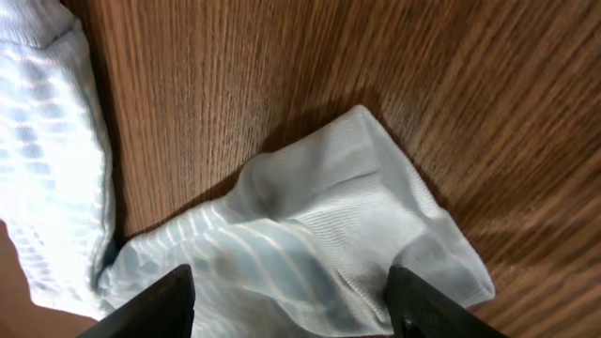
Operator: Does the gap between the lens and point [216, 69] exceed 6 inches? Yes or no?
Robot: no
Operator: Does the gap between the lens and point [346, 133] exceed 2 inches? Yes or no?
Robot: yes
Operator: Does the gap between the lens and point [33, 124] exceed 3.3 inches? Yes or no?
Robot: yes
